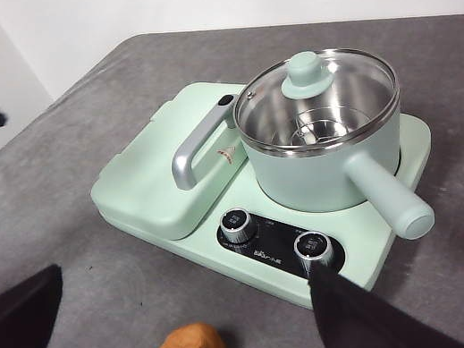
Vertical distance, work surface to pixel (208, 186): 0.082 m
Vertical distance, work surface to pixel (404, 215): 0.120 m
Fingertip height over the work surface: 0.291 m
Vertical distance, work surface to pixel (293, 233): 0.058 m
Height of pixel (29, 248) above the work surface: 0.000 m
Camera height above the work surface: 0.390 m
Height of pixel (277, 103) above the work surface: 0.137 m
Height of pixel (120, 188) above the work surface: 0.087 m
